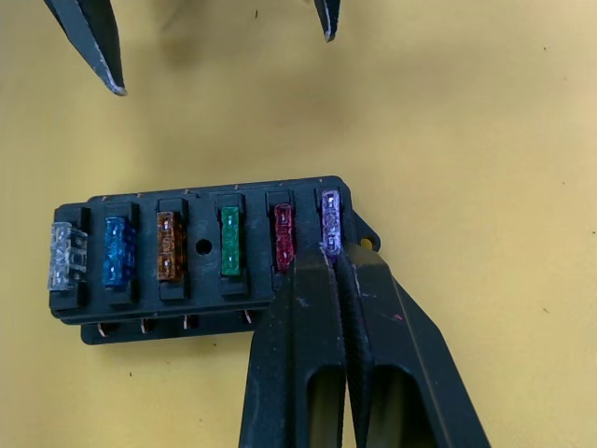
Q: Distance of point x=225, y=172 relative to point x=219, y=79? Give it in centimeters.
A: 4.3 cm.
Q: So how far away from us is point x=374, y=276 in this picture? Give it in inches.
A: 2.9 in.
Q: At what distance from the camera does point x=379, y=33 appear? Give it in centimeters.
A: 16.1 cm.
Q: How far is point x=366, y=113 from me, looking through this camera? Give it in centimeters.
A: 15.0 cm.
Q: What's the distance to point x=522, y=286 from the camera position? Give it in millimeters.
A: 129 mm.
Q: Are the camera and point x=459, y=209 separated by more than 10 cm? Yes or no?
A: Yes.
